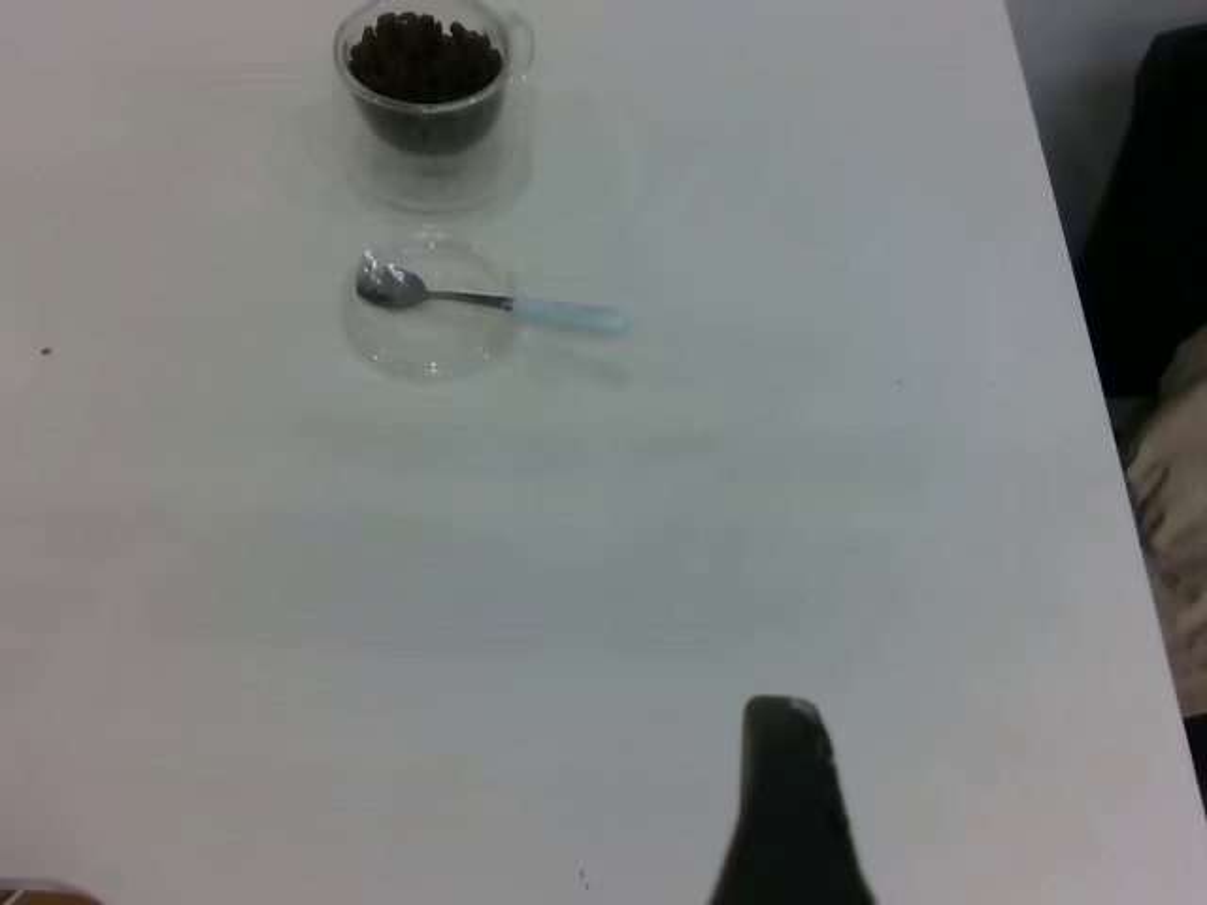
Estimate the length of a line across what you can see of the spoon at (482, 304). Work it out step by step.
Actual size ≈ 12.1 cm
Edges: (357, 274), (594, 331)
Apparent size = √((594 - 357)² + (331 - 274)²) = 244 px
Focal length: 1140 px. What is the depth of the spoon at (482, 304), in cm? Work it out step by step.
Depth = focal length × actual size / apparent size = 1140 × 12.1 / 244 = 56.5 cm
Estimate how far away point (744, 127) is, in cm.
63.5
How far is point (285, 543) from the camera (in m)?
0.494
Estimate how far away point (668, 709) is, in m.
0.467
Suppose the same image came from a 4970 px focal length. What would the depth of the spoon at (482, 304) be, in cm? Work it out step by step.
Depth = focal length × actual size / apparent size = 4970 × 12.1 / 244 = 246.5 cm
